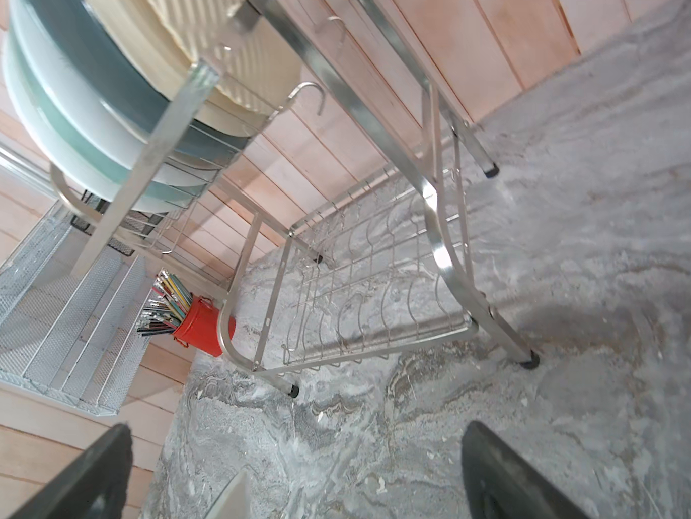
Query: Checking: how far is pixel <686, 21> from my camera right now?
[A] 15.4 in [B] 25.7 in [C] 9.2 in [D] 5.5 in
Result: [A] 15.4 in
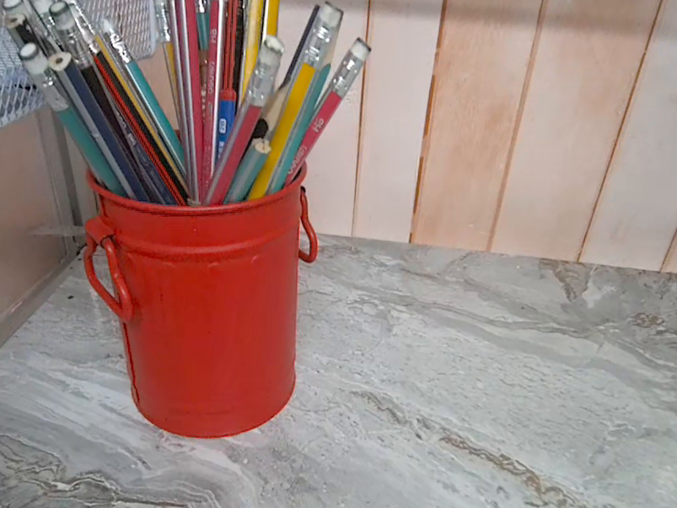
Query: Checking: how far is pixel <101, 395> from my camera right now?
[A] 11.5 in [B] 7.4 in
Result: [A] 11.5 in
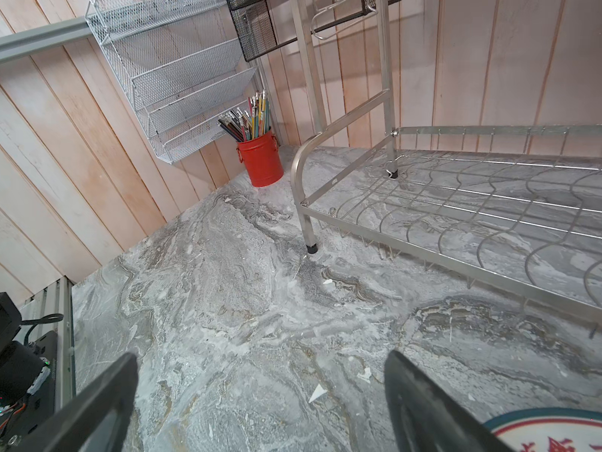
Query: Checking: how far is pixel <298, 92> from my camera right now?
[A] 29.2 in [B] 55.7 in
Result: [A] 29.2 in
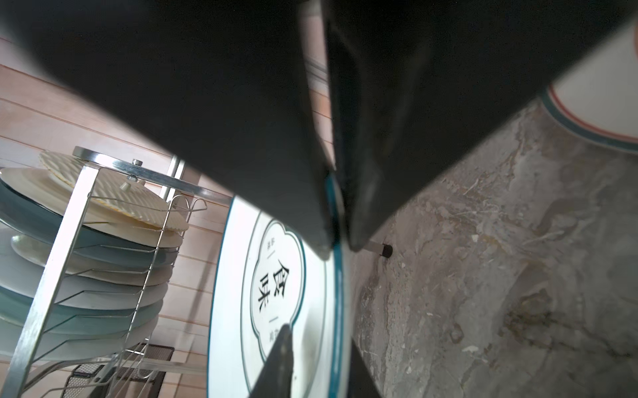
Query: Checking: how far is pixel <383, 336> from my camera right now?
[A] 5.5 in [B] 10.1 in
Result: [B] 10.1 in
